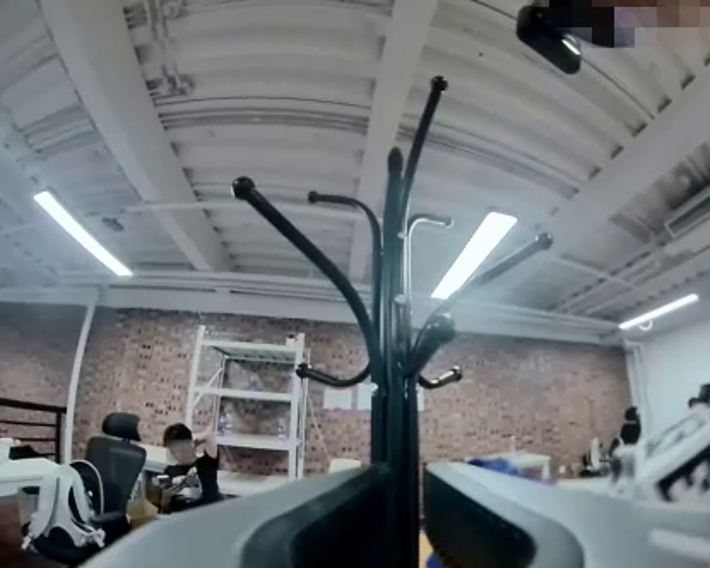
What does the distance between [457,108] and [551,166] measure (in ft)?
2.483

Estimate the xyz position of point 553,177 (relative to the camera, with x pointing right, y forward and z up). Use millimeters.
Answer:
(1309, 1460, 802)

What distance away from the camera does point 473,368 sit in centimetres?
253.6

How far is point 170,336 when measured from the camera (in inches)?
100.79

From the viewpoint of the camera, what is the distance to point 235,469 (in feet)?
6.287

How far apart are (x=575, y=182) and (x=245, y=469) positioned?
358.1cm

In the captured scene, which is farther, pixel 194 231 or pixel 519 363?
pixel 519 363

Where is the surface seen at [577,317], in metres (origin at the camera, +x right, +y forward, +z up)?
(2.669, 2.443, -0.288)

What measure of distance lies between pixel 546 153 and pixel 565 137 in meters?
0.154

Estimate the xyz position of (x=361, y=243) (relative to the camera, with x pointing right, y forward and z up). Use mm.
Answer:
(51, 2052, 316)

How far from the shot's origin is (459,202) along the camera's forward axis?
72.01 inches

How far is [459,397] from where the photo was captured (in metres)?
2.376

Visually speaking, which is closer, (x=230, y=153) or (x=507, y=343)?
(x=230, y=153)

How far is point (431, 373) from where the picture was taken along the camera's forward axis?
249.7 cm

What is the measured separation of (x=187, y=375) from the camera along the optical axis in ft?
7.767

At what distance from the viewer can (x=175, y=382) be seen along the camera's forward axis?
232.4cm

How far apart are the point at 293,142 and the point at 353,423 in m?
2.311

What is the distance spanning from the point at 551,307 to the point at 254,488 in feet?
12.299

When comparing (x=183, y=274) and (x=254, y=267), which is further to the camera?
(x=254, y=267)

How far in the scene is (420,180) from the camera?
1.719 m

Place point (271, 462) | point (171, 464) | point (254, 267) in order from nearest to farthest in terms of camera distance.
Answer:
point (171, 464)
point (271, 462)
point (254, 267)

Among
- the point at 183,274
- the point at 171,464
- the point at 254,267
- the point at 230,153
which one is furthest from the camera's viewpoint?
the point at 254,267

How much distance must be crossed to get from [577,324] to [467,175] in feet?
8.387
